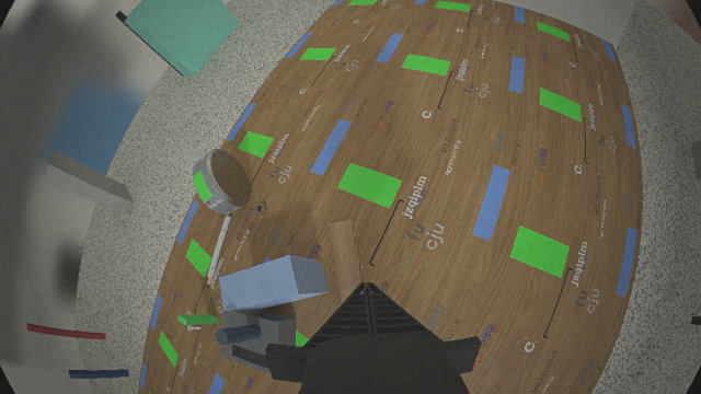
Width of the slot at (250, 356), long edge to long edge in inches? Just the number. 0.6
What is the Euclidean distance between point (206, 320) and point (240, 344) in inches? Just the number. 3.2
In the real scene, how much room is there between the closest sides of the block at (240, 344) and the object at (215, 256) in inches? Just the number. 2.7
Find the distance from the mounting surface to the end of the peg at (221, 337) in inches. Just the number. 2.0
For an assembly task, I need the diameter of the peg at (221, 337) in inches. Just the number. 0.6
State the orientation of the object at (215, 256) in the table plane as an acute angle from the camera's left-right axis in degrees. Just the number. 73
